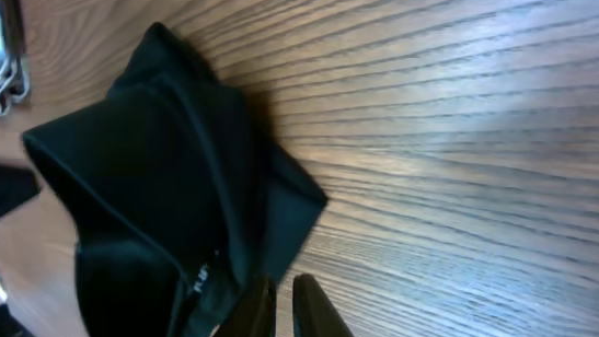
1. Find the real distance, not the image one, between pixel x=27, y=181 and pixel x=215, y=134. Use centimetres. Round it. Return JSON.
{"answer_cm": 11}
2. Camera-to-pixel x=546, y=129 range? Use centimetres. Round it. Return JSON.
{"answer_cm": 15}
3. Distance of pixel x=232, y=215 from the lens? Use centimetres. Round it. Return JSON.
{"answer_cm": 20}
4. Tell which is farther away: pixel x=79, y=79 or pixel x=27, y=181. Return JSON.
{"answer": "pixel x=79, y=79"}
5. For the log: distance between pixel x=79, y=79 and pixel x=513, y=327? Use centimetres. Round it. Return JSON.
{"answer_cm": 42}
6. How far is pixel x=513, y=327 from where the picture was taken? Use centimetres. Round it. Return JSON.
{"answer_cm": 18}
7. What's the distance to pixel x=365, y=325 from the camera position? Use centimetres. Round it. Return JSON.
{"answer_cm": 23}
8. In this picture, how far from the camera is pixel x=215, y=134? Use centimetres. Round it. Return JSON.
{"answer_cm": 20}
